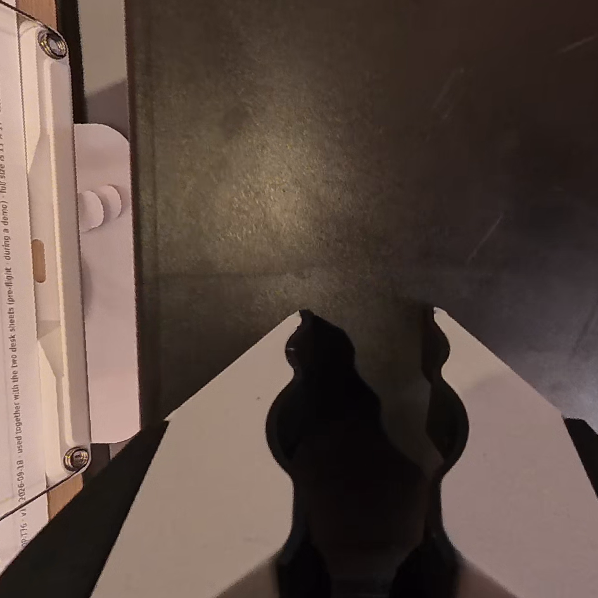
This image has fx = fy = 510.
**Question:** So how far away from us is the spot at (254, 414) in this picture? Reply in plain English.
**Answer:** From the lens, the spot at (254, 414) is about 3.8 in away.

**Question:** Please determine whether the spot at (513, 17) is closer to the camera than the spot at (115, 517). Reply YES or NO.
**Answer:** NO

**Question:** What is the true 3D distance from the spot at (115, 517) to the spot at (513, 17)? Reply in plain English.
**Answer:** The distance of the spot at (115, 517) from the spot at (513, 17) is about 6.3 in.

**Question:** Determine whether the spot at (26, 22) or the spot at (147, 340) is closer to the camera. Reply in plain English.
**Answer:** Of the spot at (26, 22) and the spot at (147, 340), the one in front from the camera's view is the spot at (147, 340).

